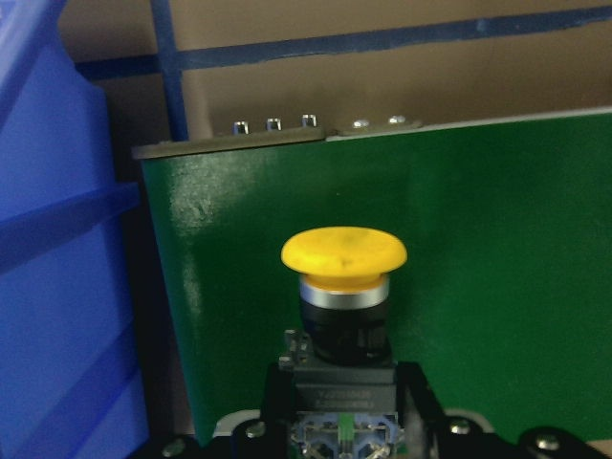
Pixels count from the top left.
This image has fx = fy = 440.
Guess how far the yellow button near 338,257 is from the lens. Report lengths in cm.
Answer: about 14.3 cm
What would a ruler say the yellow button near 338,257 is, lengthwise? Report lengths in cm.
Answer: about 4.3 cm
